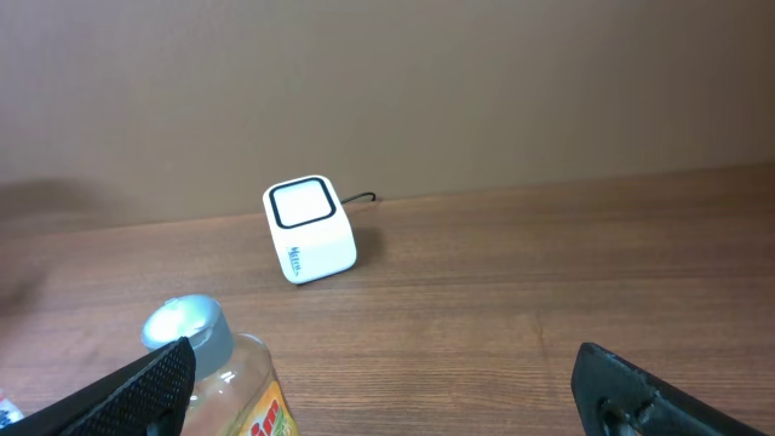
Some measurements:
Question: Is the bottle located at x=237, y=406's pixel x-coordinate less than half the image width?
a) yes b) no
Answer: a

Question: A rope from the camera is just long enough to reach the bottle located at x=237, y=406. Would it reach the white scanner too?
a) yes b) no
Answer: b

Question: To focus on the white scanner instead of the bottle located at x=237, y=406, should a photographer set the lens nearer or farther?
a) farther b) nearer
Answer: a

Question: Judging by the camera image, is 'the gripper is not to the right of the white scanner' true or false?
a) true b) false
Answer: b

